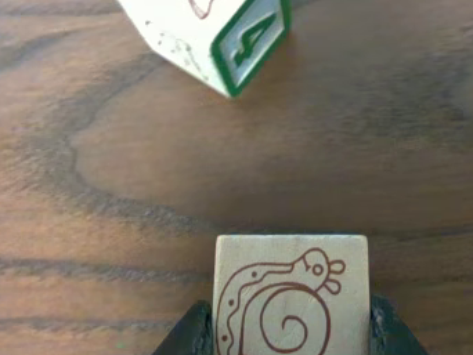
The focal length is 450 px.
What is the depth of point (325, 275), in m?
0.087
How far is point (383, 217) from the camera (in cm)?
11.7
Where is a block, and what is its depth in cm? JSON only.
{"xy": [291, 289], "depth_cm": 8.6}
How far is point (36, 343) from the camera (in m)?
0.117
